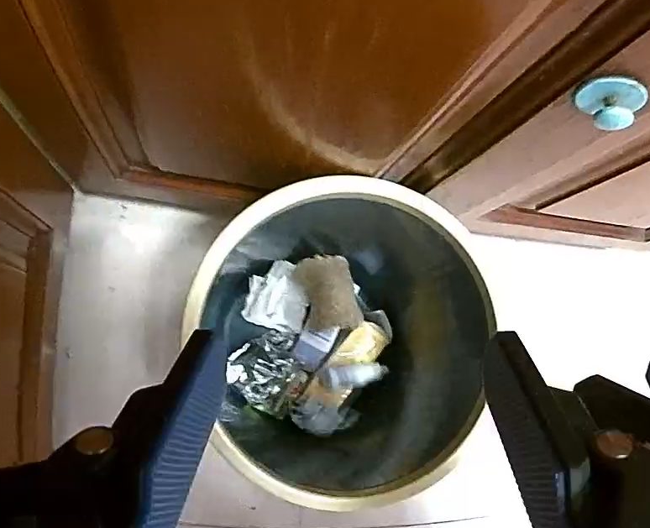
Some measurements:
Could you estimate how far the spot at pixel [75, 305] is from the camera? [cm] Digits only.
51.2
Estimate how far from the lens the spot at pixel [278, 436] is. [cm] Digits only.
49.4
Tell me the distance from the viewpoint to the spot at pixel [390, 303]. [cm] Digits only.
54.3
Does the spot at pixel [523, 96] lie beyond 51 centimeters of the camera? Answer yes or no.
No.
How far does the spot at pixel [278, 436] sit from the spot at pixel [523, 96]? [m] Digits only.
0.390
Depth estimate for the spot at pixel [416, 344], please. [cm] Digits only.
50.9
